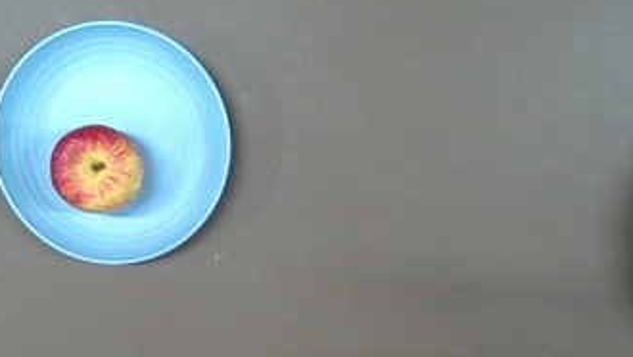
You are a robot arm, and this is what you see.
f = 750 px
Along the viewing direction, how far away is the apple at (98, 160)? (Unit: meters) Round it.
Maybe 0.58 m.

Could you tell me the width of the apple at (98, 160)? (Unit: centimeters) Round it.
Best guess: 7 cm.

